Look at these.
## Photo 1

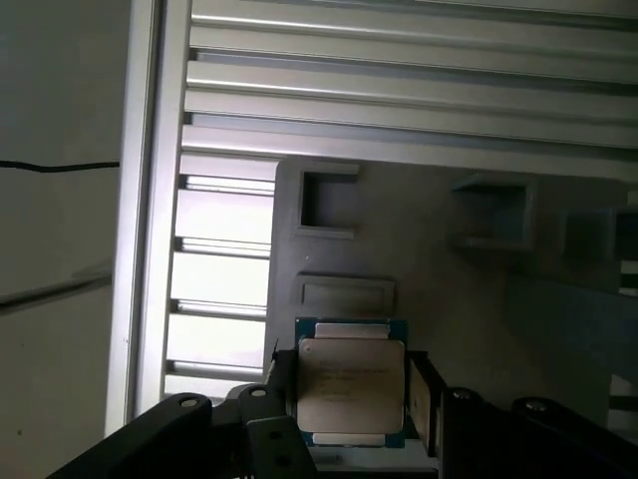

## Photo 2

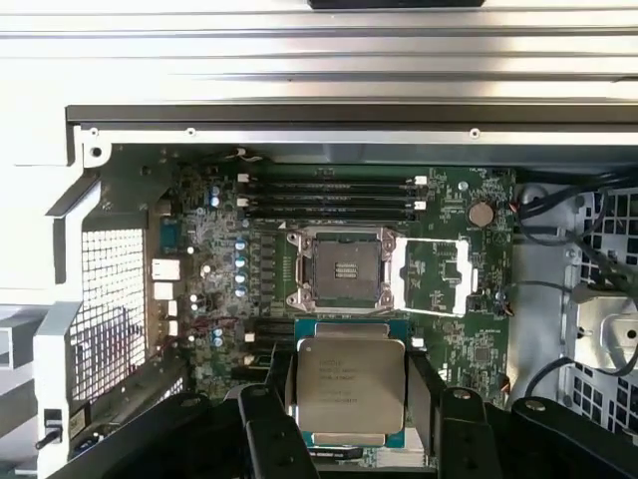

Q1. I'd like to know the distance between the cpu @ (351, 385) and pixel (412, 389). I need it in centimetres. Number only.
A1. 2.4

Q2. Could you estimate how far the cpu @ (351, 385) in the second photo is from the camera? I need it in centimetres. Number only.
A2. 15.7

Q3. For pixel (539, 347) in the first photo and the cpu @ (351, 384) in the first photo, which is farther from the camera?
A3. pixel (539, 347) in the first photo

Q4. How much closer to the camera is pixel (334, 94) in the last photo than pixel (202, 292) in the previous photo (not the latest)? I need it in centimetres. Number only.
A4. 6.2

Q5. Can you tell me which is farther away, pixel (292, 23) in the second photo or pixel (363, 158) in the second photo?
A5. pixel (363, 158) in the second photo

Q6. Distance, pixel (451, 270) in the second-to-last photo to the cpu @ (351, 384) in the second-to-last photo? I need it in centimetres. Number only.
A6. 11.8

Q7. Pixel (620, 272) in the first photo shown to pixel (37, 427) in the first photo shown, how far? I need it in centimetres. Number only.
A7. 141.8

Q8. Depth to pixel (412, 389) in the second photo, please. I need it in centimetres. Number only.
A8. 14.7

